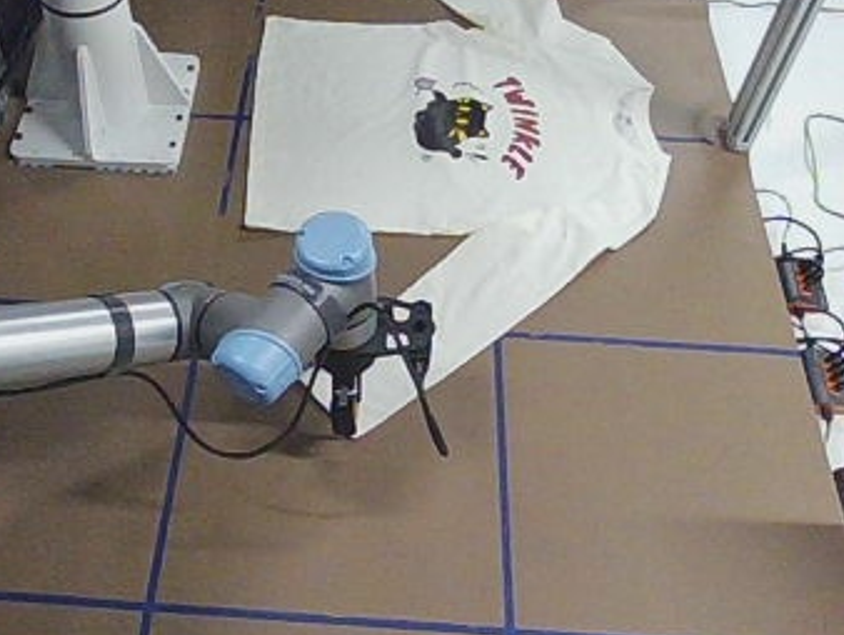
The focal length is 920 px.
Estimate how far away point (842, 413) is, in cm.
128.5
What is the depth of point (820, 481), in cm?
111.5
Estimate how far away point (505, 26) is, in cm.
160.2
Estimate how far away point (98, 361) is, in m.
0.868
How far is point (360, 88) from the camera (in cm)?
152.3
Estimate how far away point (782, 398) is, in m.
1.180
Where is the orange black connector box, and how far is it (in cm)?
(800, 276), 138.2 cm
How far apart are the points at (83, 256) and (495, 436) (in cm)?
62.7
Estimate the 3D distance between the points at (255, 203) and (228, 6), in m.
0.494
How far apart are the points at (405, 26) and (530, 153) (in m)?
0.368
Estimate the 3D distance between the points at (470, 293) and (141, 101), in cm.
60.7
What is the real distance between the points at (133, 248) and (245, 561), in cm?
49.8
